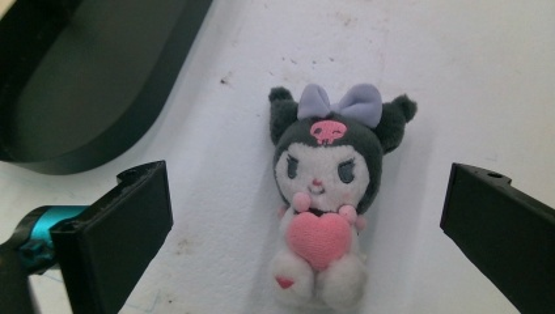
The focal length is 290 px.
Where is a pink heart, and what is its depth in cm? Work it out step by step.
Location: (318, 234)
Opposite edges: (296, 216), (343, 254)
Size in the image = sqrt((343 - 296)^2 + (254 - 216)^2) = 60 px
Actual size: about 2.7 cm
Distance = focal length * actual size / size in the image = 290 * 2.7 / 60 = 13.1 cm
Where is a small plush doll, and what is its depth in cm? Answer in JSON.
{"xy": [334, 139], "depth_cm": 14.4}
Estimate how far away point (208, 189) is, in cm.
19.8
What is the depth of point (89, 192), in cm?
20.5
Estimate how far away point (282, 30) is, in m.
0.242
